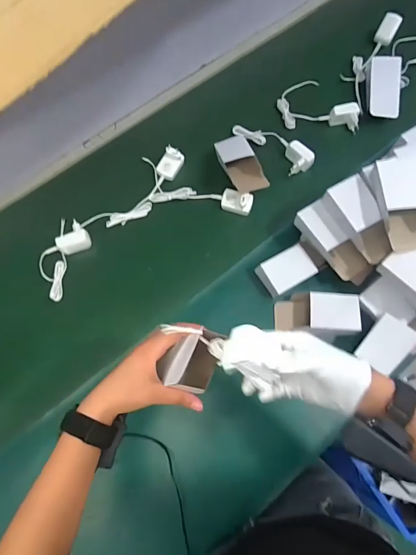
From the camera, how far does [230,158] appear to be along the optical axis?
712 millimetres

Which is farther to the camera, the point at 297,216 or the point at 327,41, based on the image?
the point at 327,41

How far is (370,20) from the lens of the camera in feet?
2.90

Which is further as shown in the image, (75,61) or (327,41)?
(327,41)

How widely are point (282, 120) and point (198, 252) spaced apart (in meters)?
0.36

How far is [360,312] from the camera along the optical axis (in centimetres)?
62.8

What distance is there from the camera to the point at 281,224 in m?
0.76

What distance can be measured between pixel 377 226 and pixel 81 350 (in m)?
0.62

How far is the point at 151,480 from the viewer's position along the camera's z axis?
67.8cm

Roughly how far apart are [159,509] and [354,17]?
119.2 cm

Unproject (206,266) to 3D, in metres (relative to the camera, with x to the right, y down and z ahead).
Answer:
(-0.003, -0.025, 0.812)

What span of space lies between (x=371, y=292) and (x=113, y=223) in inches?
19.98

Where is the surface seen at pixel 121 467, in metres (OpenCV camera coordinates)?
(-0.165, 0.365, 0.684)

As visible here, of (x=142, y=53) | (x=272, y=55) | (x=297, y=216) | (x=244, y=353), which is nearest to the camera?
(x=244, y=353)

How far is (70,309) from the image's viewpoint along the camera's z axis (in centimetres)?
76.0

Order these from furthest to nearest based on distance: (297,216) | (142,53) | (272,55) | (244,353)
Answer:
(272,55) → (142,53) → (297,216) → (244,353)

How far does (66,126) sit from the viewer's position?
743 mm

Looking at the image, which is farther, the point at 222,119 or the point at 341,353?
the point at 222,119

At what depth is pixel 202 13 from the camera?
766mm

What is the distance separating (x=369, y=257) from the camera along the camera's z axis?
60.8 centimetres

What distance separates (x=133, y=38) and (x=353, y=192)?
53.2 cm

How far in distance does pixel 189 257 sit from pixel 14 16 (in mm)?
562

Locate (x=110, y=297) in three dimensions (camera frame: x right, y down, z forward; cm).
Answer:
(-21.8, 4.6, 79.4)
